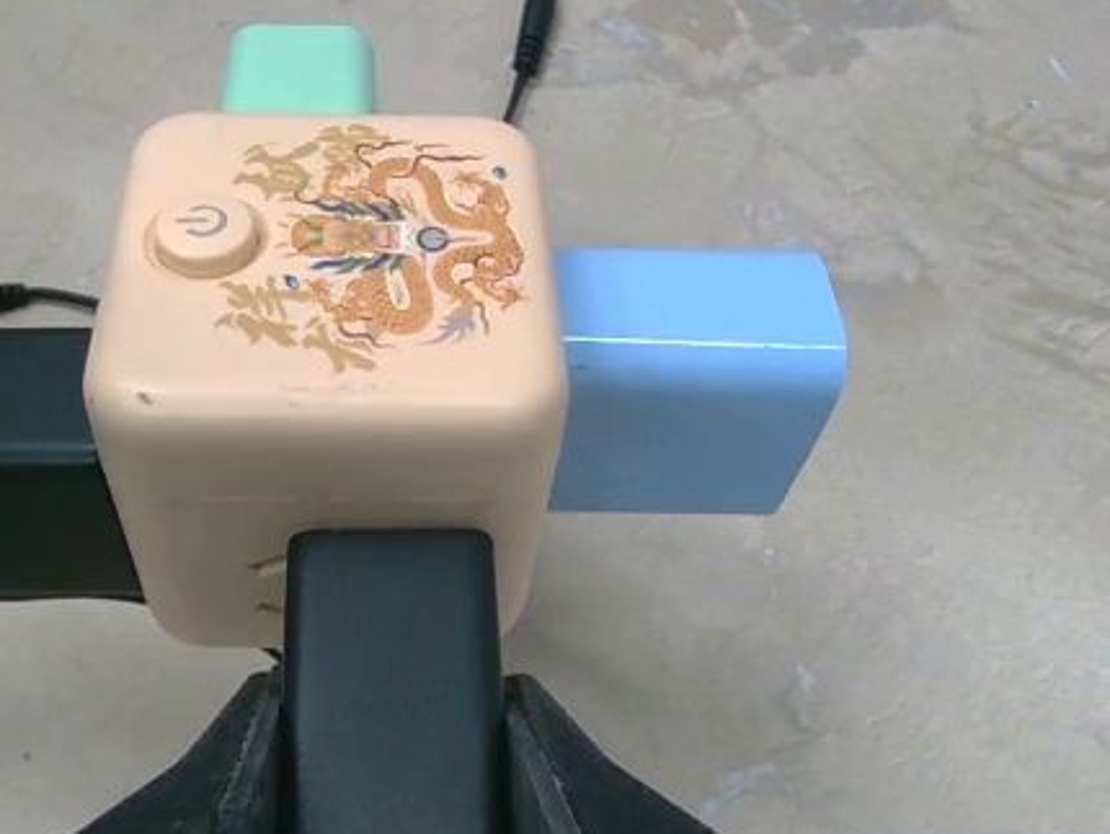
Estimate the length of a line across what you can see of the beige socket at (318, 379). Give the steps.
Actual size: about 5.5 cm
Edge pixels: (86, 379), (566, 379)
Size in the image = 566 - 86 = 480 px
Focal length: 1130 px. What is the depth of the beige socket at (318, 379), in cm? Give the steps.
Depth = focal length * actual size / size in the image = 1130 * 5.5 / 480 = 12.9 cm
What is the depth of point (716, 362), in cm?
15.3
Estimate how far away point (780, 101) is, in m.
0.285
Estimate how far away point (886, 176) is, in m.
0.274
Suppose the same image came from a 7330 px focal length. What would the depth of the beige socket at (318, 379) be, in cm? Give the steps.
Depth = focal length * actual size / size in the image = 7330 * 5.5 / 480 = 84.0 cm
